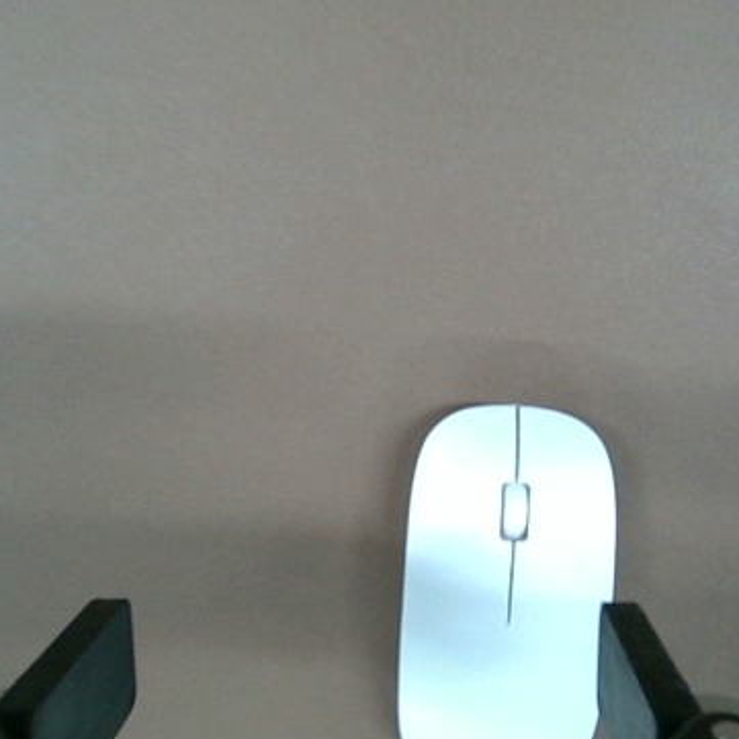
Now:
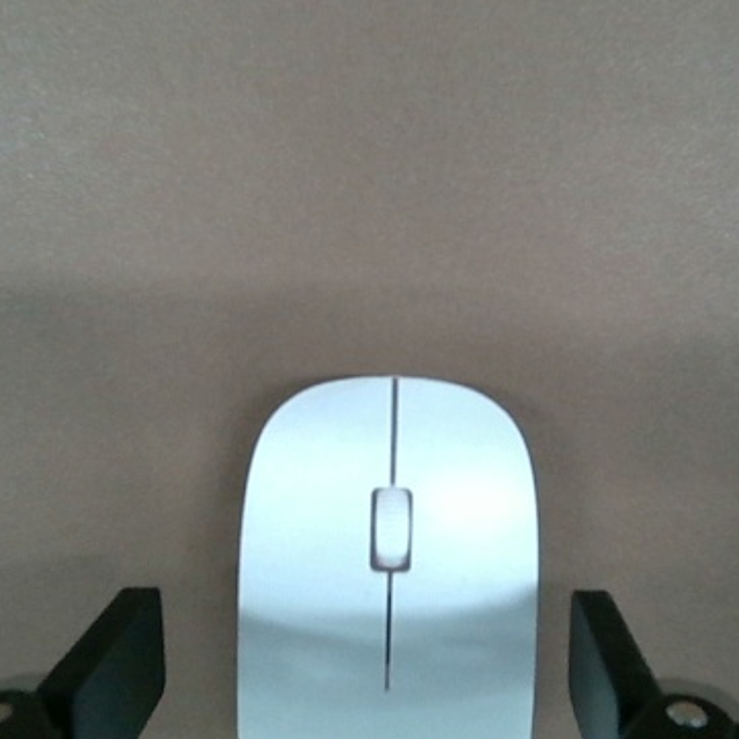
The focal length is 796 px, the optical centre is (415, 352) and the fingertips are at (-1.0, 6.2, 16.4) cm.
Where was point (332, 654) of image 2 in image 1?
[470, 598]
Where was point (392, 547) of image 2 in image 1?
[514, 524]
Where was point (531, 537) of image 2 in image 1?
[611, 524]
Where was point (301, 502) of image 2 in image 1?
[453, 491]
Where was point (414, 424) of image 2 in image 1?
[531, 440]
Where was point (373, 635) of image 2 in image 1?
[499, 585]
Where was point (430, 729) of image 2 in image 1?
[535, 657]
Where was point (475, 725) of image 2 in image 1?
[566, 660]
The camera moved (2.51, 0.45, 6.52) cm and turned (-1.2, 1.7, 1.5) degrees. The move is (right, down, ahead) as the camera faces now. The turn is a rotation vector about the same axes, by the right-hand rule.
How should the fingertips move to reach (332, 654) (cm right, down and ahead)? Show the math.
Same point in image 1: (470, 598)
Lens distortion: small
Corrected for the turn = (470, 598) rotated by (1.2, -1.7, -1.5) degrees = (452, 578)
Shift in x = 452 - 332 = 120 px
Pixels from centre = 452 - 415 = 37 px
Depth = (focal length × move right - pixels from centre × move ahead) / shift = (796 × 2.51 - 37 × 6.52) / 120 = (1997.96 - 241.24) / 120 = 1756.72 / 120 = 14.6 cm
Right of the camera = (x - centre x) × depth / focal length = (332 - 415) × 14.6 / 796 = -1.5 cm
Down from the camera = (y - centre y) × depth / focal length = (654 - 352) × 14.6 / 796 = 5.5 cm
From the fingertips = (right, down, depth) - fingertips = (-1.5, 5.5, 14.6) - (-1.0, 6.2, 16.4) = (-0.5, -0.7, -1.8) cm
Would closing now pinch that exact spot? yes
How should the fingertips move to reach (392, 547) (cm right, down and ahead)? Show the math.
Same point in image 1: (514, 524)
Lens distortion: small
Corrected for the turn = (514, 524) rotated by (1.2, -1.7, -1.5) degrees = (494, 504)
Shift in x = 494 - 392 = 102 px
Pixels from centre = 494 - 415 = 79 px
Depth = (focal length × move right - pixels from centre × move ahead) / shift = (796 × 2.51 - 79 × 6.52) / 102 = (1997.96 - 515.08) / 102 = 1482.88 / 102 = 14.5 cm
Right of the camera = (x - centre x) × depth / focal length = (392 - 415) × 14.5 / 796 = -0.4 cm
Down from the camera = (y - centre y) × depth / focal length = (547 - 352) × 14.5 / 796 = 3.6 cm
From the fingertips = (right, down, depth) - fingertips = (-0.4, 3.6, 14.5) - (-1.0, 6.2, 16.4) = (0.6, -2.6, -1.9) cm
Would closing now pinch that exact spot? no
